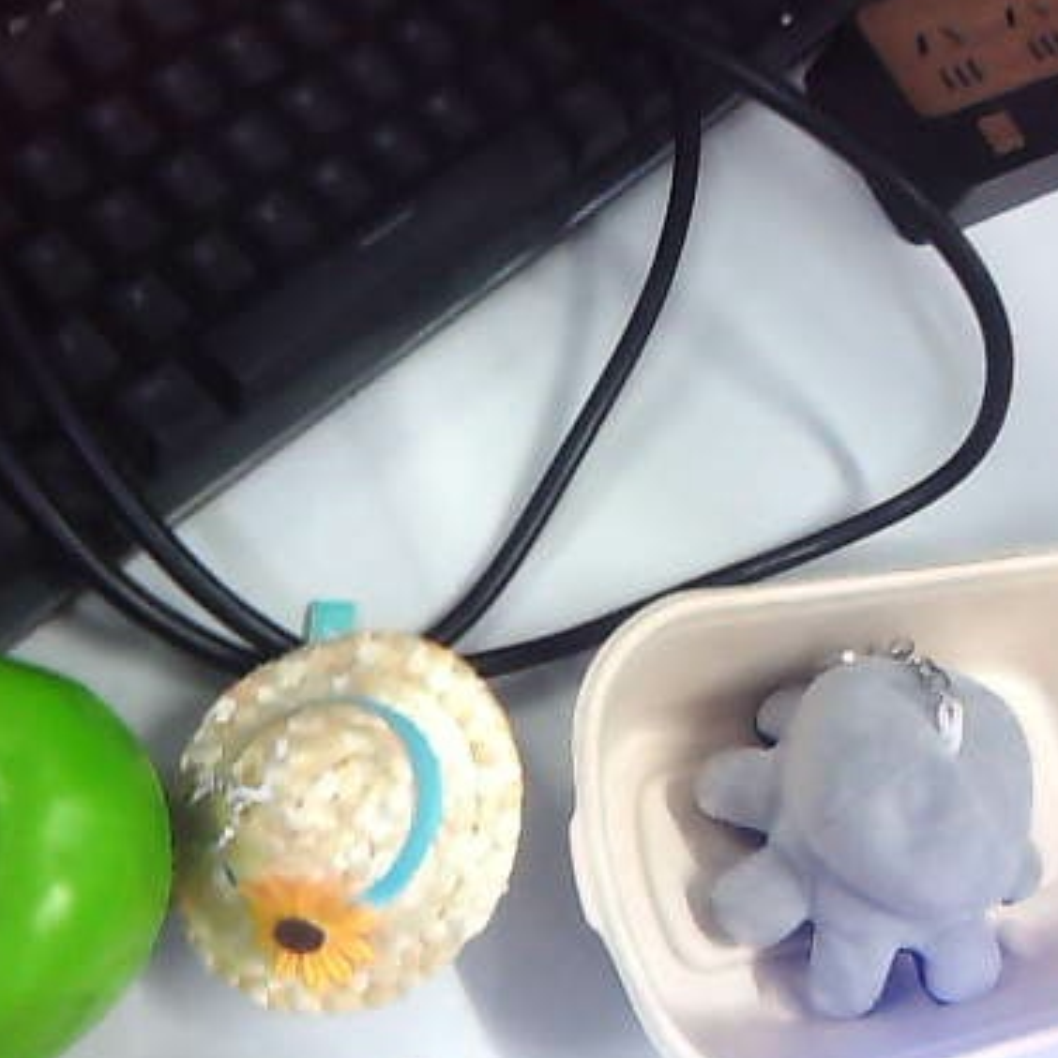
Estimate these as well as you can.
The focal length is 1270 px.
> In the real world, how wide is the woven straw hat?
approximately 2.5 inches
> the woven straw hat or the black keyboard nearer to camera
the woven straw hat
> Q: distance between the woven straw hat at (350, 814) and the black keyboard at (215, 164)?
approximately 6.4 inches
